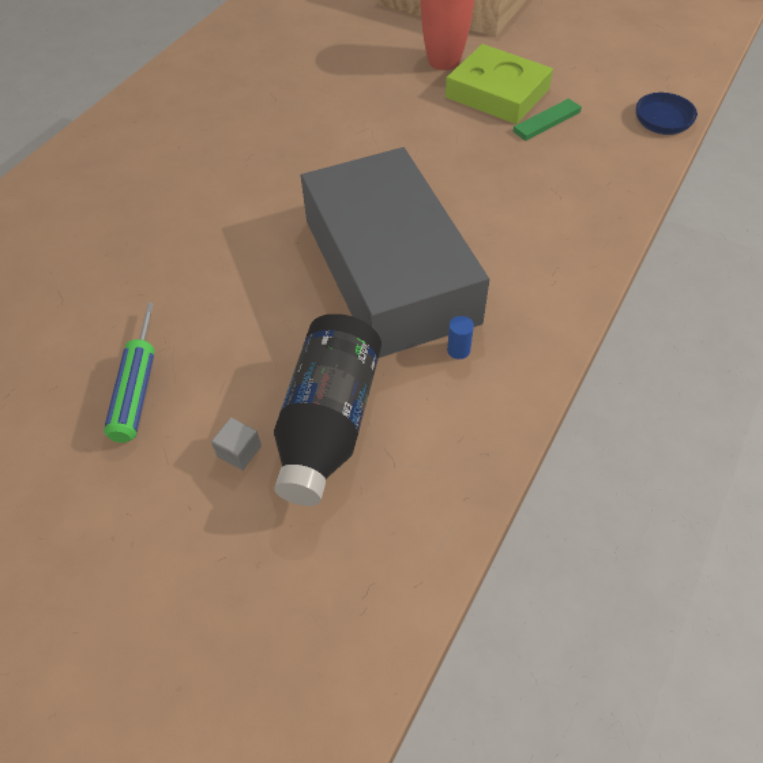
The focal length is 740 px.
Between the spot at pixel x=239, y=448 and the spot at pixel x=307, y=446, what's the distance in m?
0.055 m

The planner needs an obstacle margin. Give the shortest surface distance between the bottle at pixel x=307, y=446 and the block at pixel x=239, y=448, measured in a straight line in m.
0.014 m

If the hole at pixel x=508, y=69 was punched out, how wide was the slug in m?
0.029 m

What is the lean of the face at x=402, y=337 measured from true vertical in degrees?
0°

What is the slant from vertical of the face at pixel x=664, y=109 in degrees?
89°

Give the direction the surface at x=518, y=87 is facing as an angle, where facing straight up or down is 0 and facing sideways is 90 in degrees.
0°

